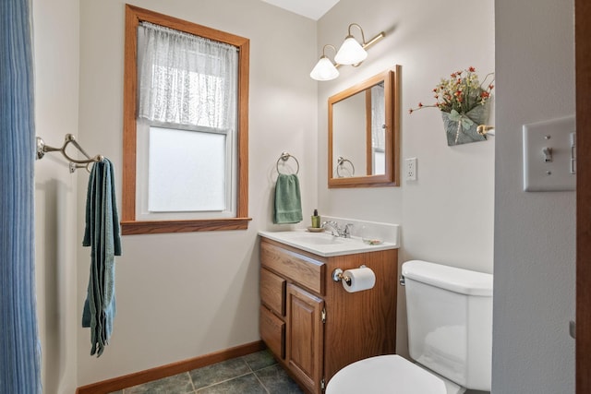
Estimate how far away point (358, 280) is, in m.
1.349
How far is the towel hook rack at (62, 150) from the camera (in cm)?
96.8
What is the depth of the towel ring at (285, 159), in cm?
221.5
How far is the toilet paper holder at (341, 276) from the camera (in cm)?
138.6
